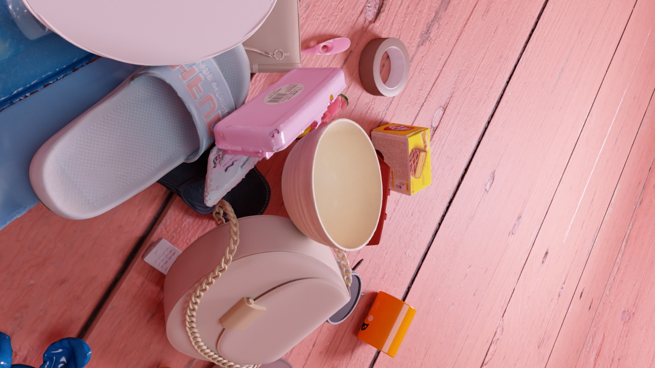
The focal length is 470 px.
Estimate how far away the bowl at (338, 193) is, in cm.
55.1
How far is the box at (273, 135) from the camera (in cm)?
52.4
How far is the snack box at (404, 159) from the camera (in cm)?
80.3
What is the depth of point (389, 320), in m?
0.854
